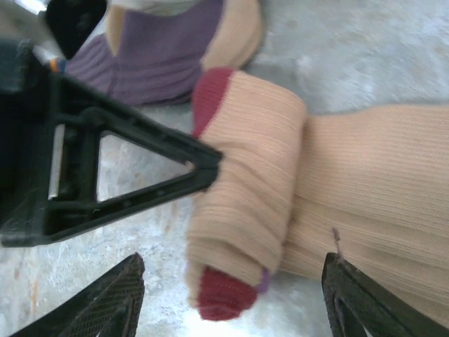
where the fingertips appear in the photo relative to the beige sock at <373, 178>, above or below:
Below
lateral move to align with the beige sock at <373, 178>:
Right 6.2 cm
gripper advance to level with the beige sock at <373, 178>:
3.7 cm
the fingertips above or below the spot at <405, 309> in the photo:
Above
